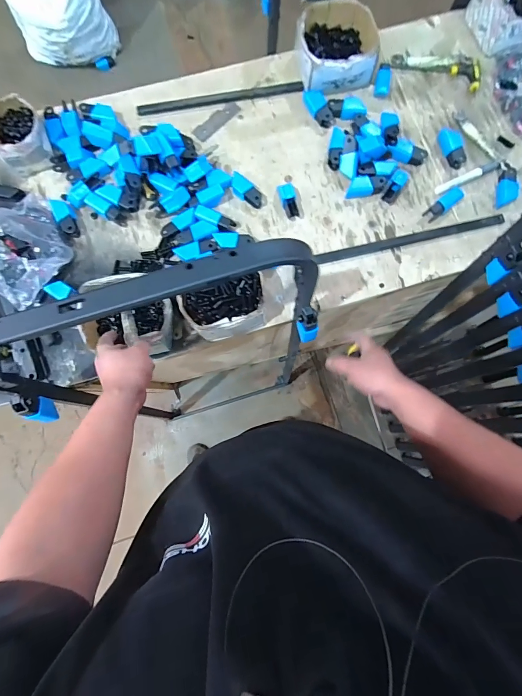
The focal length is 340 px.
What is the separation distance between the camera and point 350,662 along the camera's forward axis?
0.179m

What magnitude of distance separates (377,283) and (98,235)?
597 mm

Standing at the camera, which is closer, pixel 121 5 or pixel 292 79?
pixel 292 79

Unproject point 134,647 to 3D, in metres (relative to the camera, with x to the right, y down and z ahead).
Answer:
(-0.070, 0.165, 0.189)

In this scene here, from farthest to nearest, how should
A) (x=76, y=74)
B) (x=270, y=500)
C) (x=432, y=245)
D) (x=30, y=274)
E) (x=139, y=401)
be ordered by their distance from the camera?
1. (x=76, y=74)
2. (x=432, y=245)
3. (x=30, y=274)
4. (x=139, y=401)
5. (x=270, y=500)

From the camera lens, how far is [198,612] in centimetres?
19.4

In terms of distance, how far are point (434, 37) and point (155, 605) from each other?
1.247m

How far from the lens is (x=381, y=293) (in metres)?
0.712

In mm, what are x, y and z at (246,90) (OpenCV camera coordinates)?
(-33, -599, 796)

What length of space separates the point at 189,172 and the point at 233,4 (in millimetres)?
2005

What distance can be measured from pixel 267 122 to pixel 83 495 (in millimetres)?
810

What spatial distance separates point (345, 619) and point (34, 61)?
2483 millimetres

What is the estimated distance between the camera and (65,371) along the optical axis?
0.683 m

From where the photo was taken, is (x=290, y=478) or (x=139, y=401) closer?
(x=290, y=478)

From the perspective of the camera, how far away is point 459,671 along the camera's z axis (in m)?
0.169

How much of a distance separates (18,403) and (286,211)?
609 millimetres

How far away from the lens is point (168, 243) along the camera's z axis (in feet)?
2.342

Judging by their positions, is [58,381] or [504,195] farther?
[504,195]

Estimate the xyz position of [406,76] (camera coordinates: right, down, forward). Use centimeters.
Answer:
(35.3, -65.8, 82.9)

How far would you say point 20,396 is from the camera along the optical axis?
0.533m

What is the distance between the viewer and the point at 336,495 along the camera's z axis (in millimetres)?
292

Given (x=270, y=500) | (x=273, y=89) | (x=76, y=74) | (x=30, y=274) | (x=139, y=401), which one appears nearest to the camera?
(x=270, y=500)

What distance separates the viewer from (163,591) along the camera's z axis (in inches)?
8.61
